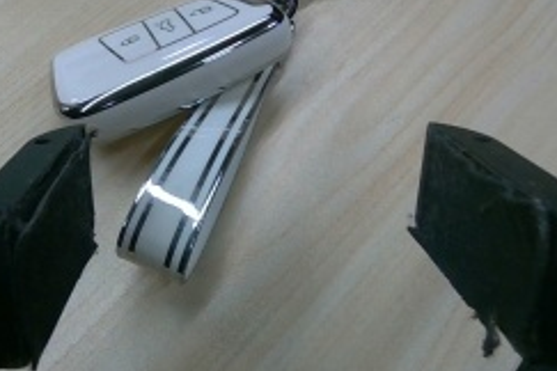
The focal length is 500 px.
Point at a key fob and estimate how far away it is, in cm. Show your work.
Pixel: (159, 65)
Edges: (56, 106), (286, 15)
Span in pixels = √((286 − 56)² + (106 − 15)²) = 247 px
Real span ≈ 6.4 cm
Depth = focal length × real span / span in pixels = 500 × 6.4 / 247 = 13.0 cm
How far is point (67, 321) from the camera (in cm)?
12.3
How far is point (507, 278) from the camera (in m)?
0.07
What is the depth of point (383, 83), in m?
0.15
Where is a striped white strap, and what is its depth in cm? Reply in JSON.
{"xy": [175, 209], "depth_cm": 11.4}
